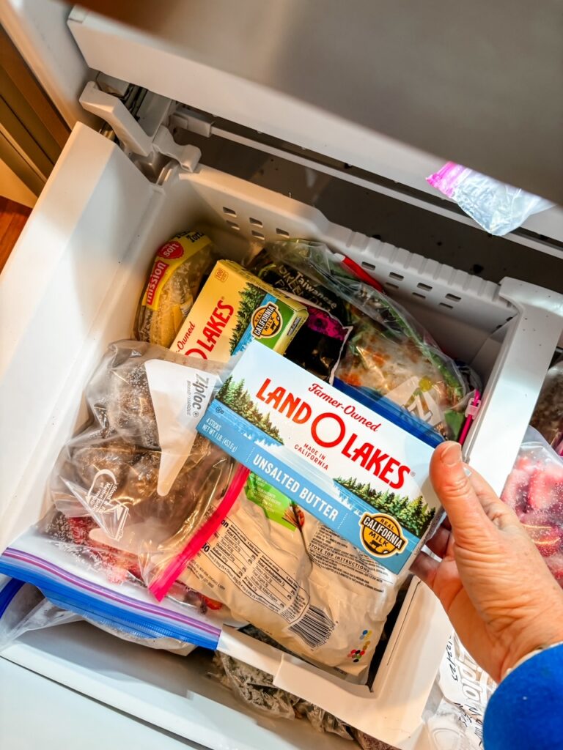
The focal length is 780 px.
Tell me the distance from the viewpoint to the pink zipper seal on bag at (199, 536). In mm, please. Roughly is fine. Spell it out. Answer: six hundred one millimetres
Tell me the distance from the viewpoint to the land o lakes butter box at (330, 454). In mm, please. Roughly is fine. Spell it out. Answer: five hundred fifty-five millimetres
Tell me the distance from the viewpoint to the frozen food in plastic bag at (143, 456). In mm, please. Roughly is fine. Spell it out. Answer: six hundred nineteen millimetres
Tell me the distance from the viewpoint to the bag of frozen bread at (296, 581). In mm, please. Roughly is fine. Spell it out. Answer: five hundred ninety millimetres
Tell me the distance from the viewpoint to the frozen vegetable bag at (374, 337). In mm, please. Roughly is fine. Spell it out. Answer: six hundred fifty-nine millimetres
